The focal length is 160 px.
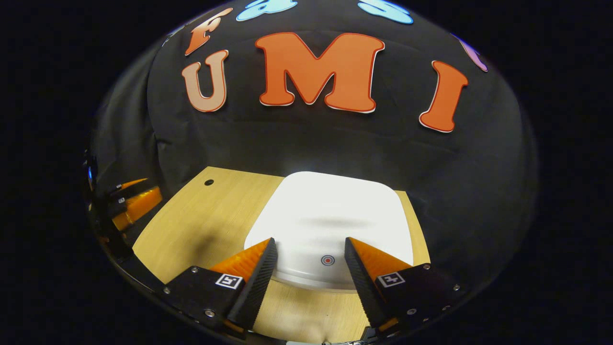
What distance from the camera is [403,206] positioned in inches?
20.91

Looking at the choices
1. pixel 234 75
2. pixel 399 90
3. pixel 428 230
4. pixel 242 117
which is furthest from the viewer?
pixel 428 230

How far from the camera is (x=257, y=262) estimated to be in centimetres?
9.6

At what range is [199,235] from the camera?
15.11 inches

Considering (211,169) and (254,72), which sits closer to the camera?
(254,72)

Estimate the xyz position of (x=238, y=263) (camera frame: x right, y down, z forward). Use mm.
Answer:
(-52, 75, 90)

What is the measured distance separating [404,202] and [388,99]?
1.533 feet

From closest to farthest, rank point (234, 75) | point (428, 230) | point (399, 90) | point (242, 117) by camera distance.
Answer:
point (399, 90)
point (234, 75)
point (242, 117)
point (428, 230)

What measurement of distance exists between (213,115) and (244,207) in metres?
0.418

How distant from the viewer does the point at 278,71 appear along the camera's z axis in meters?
0.316

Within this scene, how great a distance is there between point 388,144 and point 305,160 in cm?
28.5

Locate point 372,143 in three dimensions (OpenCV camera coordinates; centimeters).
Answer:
(19.7, -11.2, 42.7)

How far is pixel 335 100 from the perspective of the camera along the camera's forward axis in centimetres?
35.1

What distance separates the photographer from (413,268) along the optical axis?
0.062 meters

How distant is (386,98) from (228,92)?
48.3cm

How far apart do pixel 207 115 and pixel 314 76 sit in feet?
1.475

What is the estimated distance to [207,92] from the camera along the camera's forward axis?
39.5cm

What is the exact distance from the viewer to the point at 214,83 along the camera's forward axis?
0.364 meters

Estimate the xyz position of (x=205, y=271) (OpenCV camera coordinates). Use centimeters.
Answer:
(-6.5, 6.8, 6.3)

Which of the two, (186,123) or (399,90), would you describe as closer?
(399,90)

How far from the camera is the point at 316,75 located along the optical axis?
0.309 metres

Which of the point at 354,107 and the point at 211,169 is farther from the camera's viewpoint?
the point at 211,169

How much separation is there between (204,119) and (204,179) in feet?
1.067
